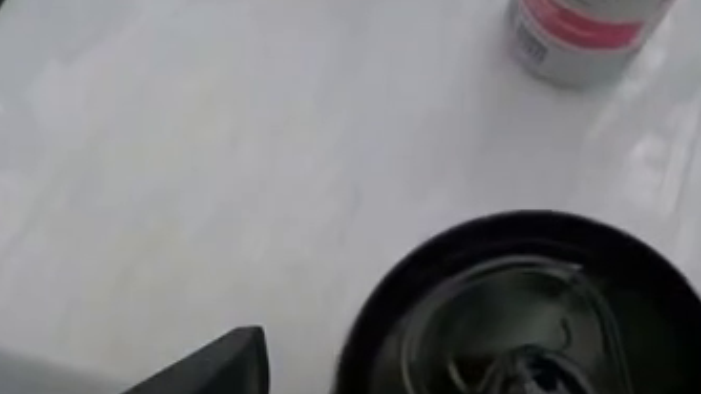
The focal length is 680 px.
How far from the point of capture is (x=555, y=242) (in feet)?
0.30

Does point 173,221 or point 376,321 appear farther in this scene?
point 173,221

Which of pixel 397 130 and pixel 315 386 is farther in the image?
pixel 397 130

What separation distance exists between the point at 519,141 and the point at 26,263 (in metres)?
0.19

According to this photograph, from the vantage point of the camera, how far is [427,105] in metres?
0.27

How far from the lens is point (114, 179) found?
0.882 ft

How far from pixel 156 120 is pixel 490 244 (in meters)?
0.21

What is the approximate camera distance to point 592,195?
0.847 feet

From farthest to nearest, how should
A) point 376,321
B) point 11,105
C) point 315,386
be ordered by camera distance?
point 11,105 → point 315,386 → point 376,321

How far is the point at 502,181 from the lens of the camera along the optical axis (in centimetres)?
26.2

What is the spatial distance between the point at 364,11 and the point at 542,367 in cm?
22.8

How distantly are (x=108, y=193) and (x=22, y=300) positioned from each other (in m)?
0.05

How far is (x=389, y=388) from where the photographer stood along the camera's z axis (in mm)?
89

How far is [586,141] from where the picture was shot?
0.873 feet

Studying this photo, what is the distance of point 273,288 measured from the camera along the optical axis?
0.824 feet

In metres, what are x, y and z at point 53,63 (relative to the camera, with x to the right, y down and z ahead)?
(-0.116, -0.052, 0.287)

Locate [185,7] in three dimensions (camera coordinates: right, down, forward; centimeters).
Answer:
(-6.6, -7.7, 29.4)

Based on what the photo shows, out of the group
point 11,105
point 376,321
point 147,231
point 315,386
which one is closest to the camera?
point 376,321

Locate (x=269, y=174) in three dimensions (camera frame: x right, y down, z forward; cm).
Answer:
(-3.0, -0.8, 26.7)

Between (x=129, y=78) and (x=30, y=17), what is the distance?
0.166 ft

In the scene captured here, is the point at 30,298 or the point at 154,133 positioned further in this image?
the point at 154,133

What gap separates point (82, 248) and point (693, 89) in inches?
9.68

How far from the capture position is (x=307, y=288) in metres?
0.25
